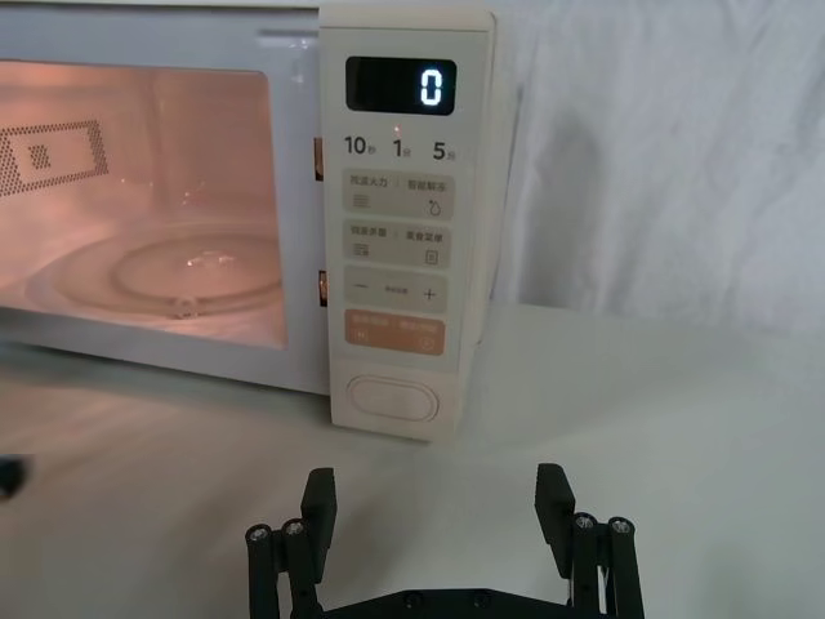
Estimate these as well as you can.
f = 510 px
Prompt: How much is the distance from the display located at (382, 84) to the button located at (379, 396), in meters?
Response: roughly 0.177 meters

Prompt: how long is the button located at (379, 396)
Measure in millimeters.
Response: 56 millimeters or so.

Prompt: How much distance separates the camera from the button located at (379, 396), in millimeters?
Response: That's 316 millimeters.

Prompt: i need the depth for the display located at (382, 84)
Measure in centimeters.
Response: It's roughly 23.8 centimeters from the lens.

